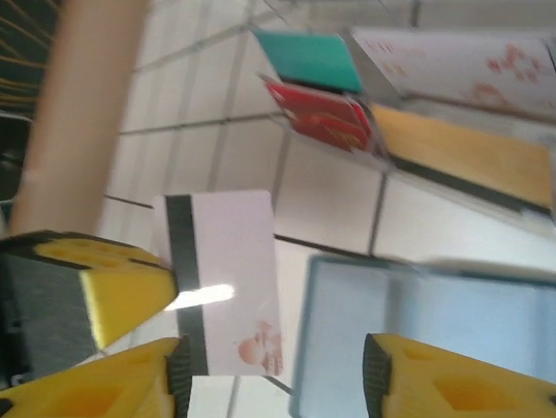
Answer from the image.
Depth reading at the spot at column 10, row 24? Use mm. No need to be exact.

581

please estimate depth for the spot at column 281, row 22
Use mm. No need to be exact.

363

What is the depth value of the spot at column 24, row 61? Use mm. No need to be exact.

595

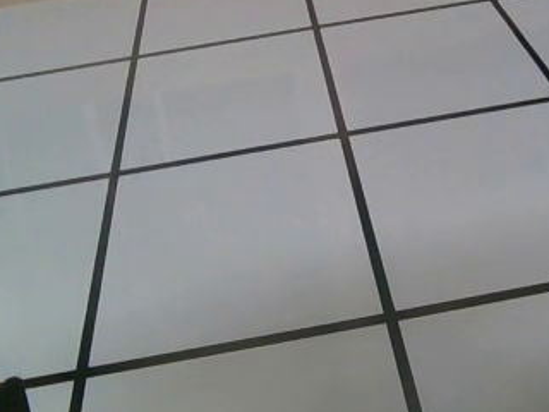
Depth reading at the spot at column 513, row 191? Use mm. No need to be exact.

250

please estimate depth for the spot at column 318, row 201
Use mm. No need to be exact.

264

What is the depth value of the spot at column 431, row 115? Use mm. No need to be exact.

292

